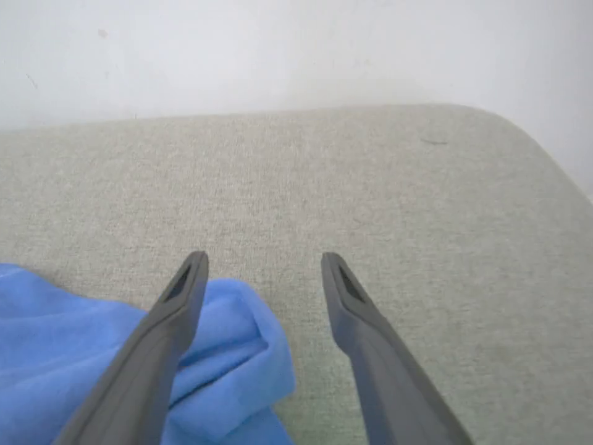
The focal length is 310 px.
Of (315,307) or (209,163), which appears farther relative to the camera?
(209,163)

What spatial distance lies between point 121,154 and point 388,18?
0.319 meters

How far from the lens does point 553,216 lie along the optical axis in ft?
0.722

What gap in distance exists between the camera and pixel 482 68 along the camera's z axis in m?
0.399

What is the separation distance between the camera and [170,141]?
0.848ft

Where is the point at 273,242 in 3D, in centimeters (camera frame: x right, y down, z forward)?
(-1.4, 1.2, 18.5)

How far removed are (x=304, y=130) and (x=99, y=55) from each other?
28.7 centimetres

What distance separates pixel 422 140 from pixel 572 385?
7.56 inches

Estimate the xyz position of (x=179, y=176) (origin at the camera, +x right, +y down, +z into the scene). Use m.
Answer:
(-0.088, -0.035, 0.222)

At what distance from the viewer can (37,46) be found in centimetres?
32.8

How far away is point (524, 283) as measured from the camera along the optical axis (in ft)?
0.591

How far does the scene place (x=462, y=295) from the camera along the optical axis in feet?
0.565

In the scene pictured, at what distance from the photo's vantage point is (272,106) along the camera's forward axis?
1.378 ft

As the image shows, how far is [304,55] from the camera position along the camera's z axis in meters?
0.370

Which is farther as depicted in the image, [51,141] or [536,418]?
[51,141]

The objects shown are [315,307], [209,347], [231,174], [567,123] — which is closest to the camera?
[209,347]

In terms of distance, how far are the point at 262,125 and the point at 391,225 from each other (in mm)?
151

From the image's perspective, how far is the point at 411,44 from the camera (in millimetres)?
370

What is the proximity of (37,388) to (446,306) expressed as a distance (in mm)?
183

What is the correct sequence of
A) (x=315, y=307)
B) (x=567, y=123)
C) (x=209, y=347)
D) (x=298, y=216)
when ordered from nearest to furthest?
(x=209, y=347), (x=315, y=307), (x=298, y=216), (x=567, y=123)

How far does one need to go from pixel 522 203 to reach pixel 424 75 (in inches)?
9.81

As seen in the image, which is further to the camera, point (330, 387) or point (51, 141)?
point (51, 141)

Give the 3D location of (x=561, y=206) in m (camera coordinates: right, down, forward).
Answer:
(0.187, -0.011, 0.227)
